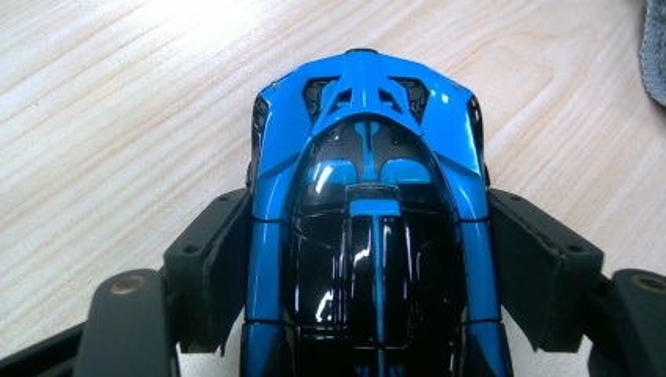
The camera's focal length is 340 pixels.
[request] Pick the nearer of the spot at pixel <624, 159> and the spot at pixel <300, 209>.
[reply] The spot at pixel <300, 209>
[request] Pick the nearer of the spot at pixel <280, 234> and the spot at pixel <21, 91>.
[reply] The spot at pixel <280, 234>
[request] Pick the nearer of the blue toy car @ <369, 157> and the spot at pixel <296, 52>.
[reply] The blue toy car @ <369, 157>
